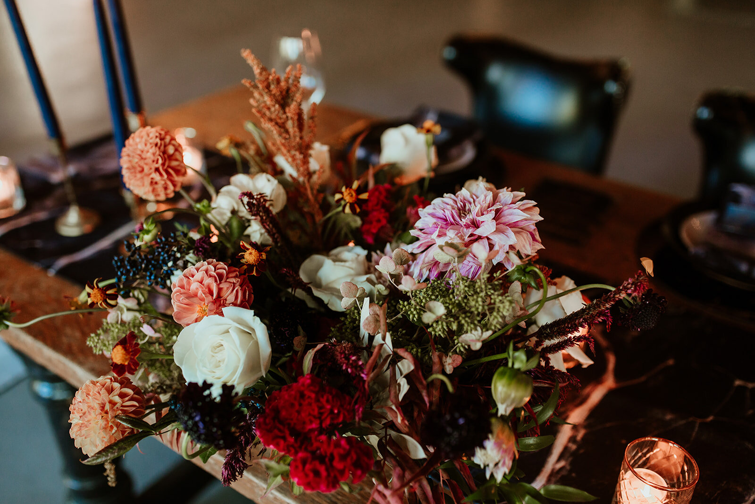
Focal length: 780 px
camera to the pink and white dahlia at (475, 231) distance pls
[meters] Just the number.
0.718
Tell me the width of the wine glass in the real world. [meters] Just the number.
0.084
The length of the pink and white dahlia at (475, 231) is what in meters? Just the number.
0.129
